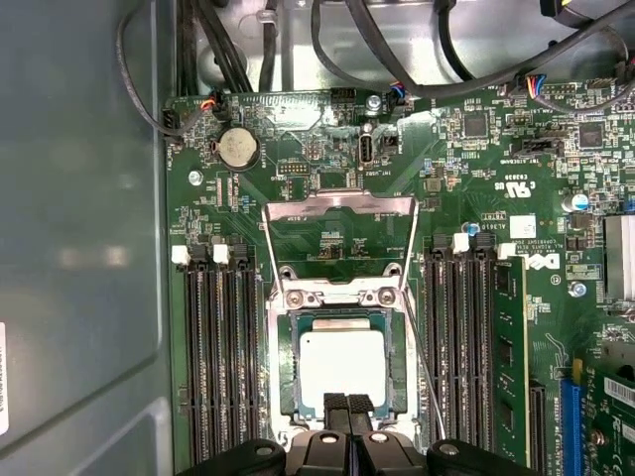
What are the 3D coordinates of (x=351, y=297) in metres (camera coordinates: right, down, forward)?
(0.017, 0.027, 0.197)

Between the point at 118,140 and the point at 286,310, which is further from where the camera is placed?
the point at 286,310

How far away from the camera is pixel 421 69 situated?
0.216 meters

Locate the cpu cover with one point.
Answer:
(336, 204)

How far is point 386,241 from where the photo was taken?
203mm

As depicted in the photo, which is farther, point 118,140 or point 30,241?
point 118,140

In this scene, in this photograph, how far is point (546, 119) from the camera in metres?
0.200

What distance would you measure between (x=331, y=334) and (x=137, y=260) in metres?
0.100

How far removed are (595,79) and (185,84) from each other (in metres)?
0.219

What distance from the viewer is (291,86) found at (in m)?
0.221

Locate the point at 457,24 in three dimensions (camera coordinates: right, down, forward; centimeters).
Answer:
(7.8, -12.1, 21.5)

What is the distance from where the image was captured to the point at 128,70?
17.0cm

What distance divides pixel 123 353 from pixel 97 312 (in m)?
0.027

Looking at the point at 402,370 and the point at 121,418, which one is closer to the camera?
the point at 121,418

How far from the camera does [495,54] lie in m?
0.214

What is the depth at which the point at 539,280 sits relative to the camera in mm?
200

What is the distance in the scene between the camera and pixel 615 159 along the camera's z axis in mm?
198

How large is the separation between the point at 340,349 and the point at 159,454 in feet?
0.362
